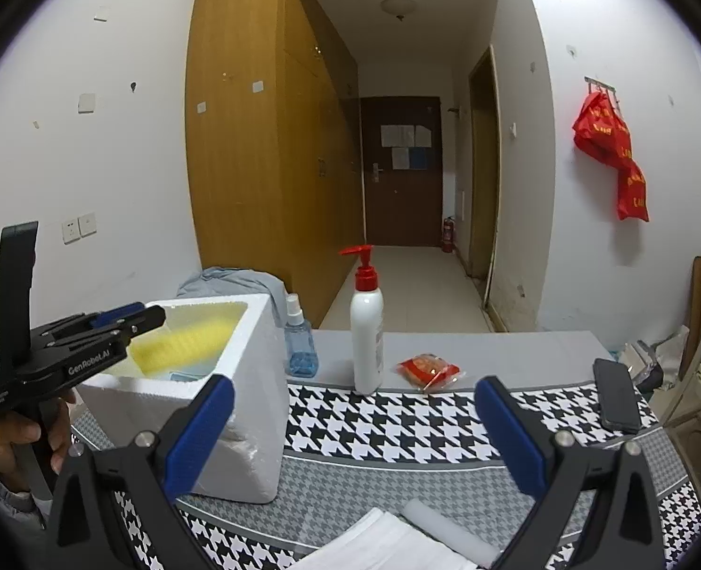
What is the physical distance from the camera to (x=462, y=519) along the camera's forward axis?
192 mm

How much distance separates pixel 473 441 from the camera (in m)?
0.283

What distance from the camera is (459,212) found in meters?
3.217

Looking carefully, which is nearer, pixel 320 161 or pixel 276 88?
pixel 276 88

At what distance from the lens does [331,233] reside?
227.1cm

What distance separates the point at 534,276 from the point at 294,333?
131.5cm

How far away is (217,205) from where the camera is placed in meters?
1.415

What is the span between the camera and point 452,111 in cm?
302.0

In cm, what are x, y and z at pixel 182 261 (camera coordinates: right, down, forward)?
(-93.1, -13.4, 140.6)

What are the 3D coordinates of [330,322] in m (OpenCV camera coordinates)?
(-0.143, 0.271, 2.097)

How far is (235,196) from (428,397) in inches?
54.49

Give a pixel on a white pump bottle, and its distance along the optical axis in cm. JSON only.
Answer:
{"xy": [367, 336], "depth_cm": 34.4}

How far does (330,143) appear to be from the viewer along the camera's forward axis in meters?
2.128

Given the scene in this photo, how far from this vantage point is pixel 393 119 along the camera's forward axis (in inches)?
128.40

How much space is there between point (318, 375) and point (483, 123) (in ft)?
8.730

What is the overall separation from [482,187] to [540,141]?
4.577ft

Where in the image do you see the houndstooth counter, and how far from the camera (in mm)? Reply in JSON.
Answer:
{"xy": [391, 426], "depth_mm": 323}

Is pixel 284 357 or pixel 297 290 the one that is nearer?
pixel 284 357

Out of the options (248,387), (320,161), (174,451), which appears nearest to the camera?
(174,451)
